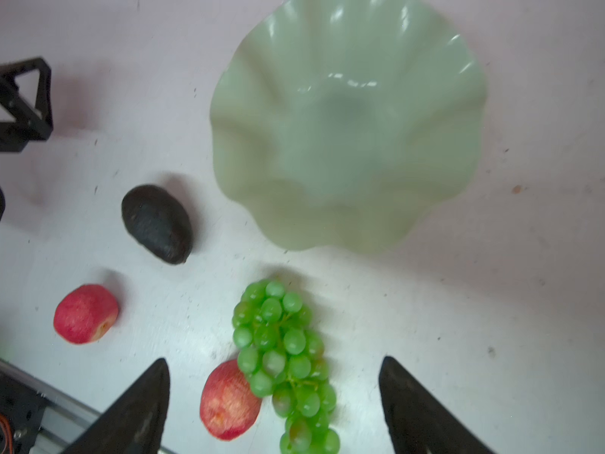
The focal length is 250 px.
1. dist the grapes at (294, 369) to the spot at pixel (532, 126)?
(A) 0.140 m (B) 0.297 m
B
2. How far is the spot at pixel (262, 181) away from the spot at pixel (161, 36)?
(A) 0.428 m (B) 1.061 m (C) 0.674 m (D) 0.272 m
D
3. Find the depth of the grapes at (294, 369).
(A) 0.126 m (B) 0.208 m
B
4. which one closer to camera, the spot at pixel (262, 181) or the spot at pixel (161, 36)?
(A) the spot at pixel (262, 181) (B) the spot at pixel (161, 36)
A
